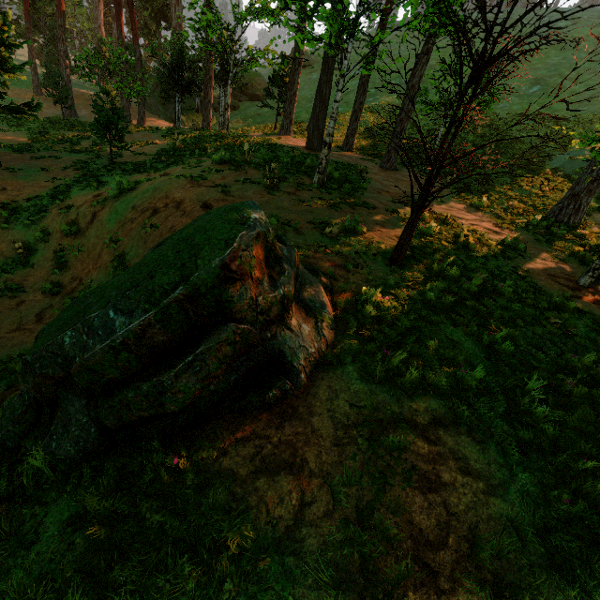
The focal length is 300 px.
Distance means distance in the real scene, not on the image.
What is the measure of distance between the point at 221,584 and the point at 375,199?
10749mm

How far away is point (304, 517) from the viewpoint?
9.23ft

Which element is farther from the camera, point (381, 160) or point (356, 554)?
point (381, 160)

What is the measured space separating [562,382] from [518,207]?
11.1 metres

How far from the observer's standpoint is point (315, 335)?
4270 mm

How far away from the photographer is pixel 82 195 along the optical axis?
1215 centimetres

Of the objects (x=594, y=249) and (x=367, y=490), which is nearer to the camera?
(x=367, y=490)

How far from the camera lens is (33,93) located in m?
32.2

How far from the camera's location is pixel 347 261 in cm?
661

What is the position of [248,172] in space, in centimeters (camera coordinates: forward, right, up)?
(1100, -187, 469)

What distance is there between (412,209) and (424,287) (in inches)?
62.7

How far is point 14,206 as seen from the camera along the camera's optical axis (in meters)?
12.1

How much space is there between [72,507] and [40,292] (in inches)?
357

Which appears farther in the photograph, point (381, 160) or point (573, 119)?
point (573, 119)

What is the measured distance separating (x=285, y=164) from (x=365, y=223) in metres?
5.87

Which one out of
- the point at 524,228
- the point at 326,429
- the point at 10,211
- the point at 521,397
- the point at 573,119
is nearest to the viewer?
the point at 326,429

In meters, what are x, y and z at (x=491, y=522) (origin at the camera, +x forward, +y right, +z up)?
(2.91, 1.86, -2.16)

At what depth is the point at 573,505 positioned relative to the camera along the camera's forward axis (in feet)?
9.99

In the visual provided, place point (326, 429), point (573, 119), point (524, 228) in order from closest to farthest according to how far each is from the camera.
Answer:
point (326, 429)
point (524, 228)
point (573, 119)

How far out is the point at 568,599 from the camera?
2.53 m

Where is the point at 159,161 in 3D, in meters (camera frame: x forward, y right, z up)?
(15.55, -7.26, 7.17)

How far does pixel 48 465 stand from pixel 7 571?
3.18ft

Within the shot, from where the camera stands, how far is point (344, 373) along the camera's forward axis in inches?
161
